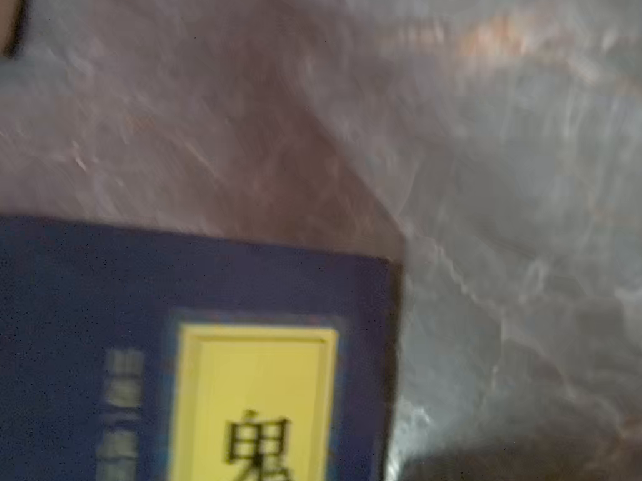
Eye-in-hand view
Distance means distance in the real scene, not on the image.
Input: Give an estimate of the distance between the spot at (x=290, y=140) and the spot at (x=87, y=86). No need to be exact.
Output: 95 millimeters
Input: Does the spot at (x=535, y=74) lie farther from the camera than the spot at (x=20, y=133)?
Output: No
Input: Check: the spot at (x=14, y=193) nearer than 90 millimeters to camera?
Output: No
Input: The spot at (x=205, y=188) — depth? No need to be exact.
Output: 137 millimeters
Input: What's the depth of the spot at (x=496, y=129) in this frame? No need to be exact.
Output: 92 millimeters
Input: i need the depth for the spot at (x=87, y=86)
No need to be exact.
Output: 174 millimeters
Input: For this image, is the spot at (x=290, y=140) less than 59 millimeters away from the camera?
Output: No
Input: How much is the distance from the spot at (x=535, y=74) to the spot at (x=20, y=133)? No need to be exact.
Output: 194 millimeters
